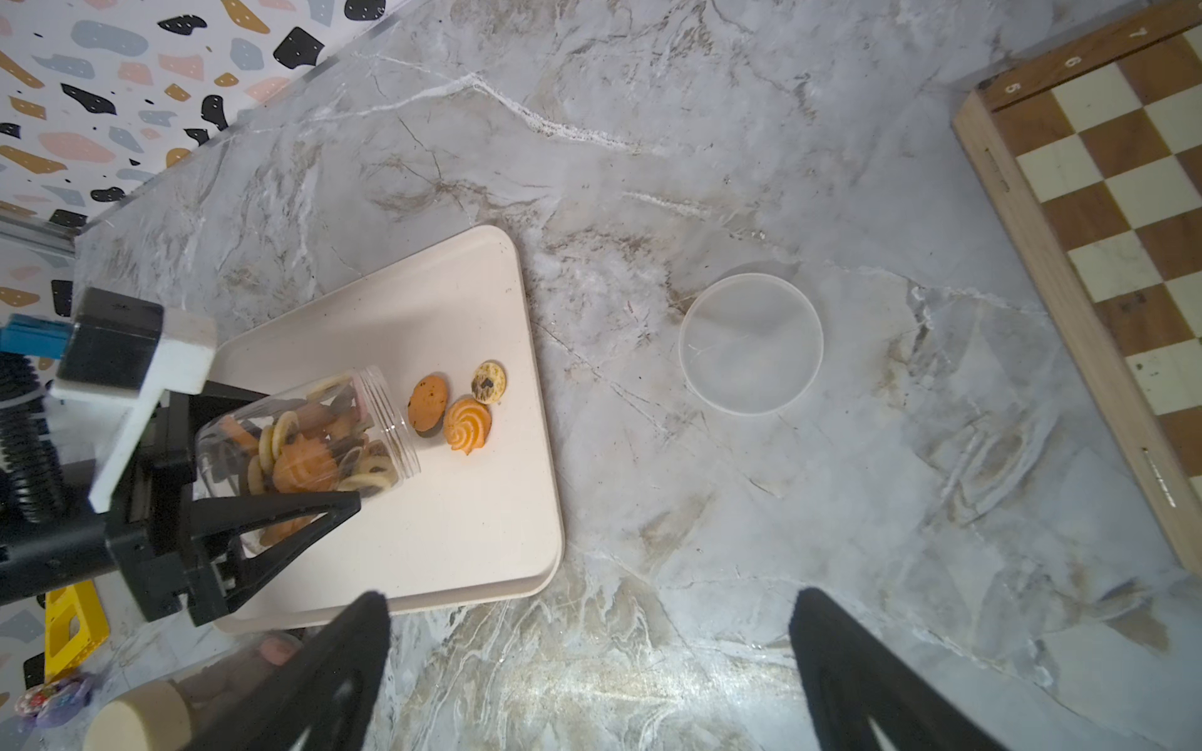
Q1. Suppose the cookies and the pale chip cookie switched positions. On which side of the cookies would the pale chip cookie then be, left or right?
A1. left

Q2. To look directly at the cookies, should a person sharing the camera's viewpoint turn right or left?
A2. left

